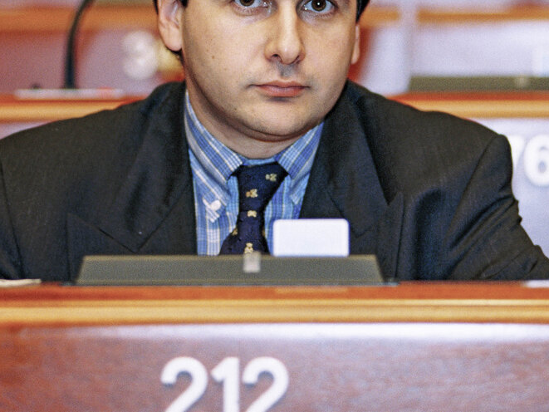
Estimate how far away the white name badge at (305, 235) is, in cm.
196.5
